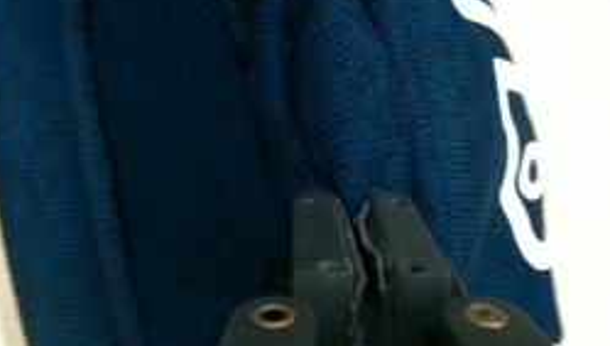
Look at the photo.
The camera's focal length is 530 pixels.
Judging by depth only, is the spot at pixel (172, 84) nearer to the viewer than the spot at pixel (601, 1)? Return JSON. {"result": true}
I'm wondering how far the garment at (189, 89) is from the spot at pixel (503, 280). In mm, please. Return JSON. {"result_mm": 117}
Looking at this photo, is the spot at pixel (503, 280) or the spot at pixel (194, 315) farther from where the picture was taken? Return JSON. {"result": "spot at pixel (194, 315)"}
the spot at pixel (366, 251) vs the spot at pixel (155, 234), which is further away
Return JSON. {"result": "spot at pixel (155, 234)"}
